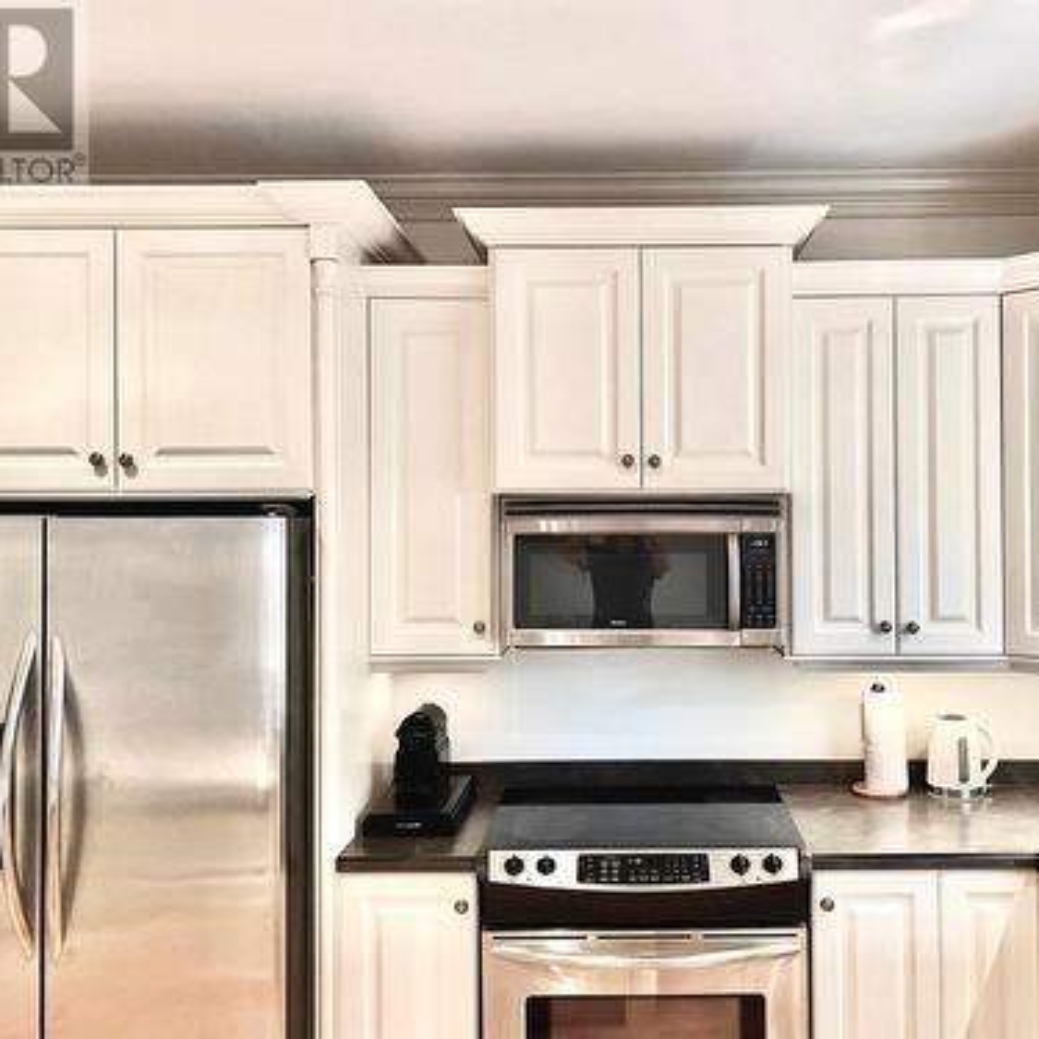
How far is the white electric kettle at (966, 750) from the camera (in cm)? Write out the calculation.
Edge pixels: (963, 714), (963, 797)
Actual size ≈ 22.1 cm
Size in pixels = 797 − 714 = 83 px
Focal length ≈ 970 px
Distance = focal length × actual size / size in pixels = 970 × 22.1 / 83 = 258.3 cm
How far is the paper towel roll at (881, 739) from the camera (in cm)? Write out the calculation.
Edge pixels: (889, 682), (880, 798)
Actual size ≈ 30.9 cm
Size in pixels = √((889 − 880)² + (798 − 682)²) = 116 px
Distance = focal length × actual size / size in pixels = 970 × 30.9 / 116 = 258.4 cm
